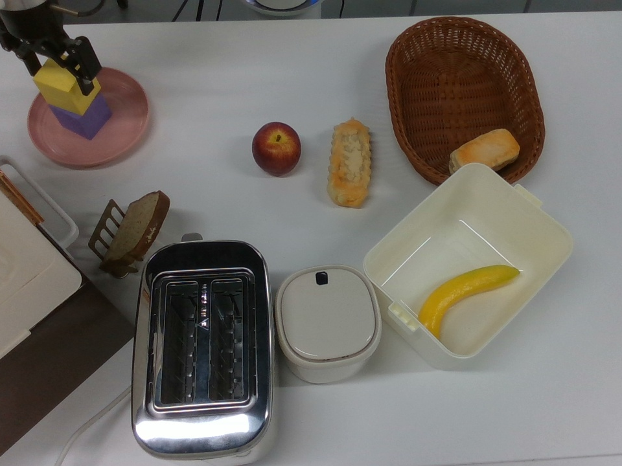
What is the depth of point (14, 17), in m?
0.733
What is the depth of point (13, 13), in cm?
73.0
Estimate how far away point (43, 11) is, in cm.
74.2
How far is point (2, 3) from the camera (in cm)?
70.4
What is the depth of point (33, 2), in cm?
71.8
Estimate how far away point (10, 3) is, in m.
0.707
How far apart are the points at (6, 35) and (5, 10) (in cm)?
10.5
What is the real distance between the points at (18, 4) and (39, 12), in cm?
3.1
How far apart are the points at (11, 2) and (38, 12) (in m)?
0.037
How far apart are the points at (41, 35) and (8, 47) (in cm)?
11.7
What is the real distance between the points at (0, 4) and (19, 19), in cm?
3.4
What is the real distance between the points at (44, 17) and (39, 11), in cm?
1.1
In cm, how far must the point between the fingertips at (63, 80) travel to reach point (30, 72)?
4.7
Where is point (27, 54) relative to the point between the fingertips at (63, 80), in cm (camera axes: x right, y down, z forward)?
-3.9, -3.2, -2.9
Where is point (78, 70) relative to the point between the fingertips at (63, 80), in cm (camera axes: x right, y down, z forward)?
4.8, 0.1, -5.6
